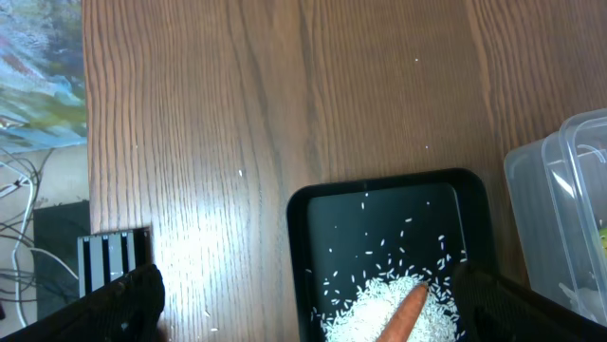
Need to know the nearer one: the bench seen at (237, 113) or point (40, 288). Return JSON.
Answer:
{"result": "bench seen at (237, 113)"}
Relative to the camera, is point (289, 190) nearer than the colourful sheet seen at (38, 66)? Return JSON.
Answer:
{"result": true}
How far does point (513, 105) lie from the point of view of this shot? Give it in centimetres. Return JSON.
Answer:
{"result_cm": 33.3}
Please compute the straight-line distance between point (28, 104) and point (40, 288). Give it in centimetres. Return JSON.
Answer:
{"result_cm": 76.6}
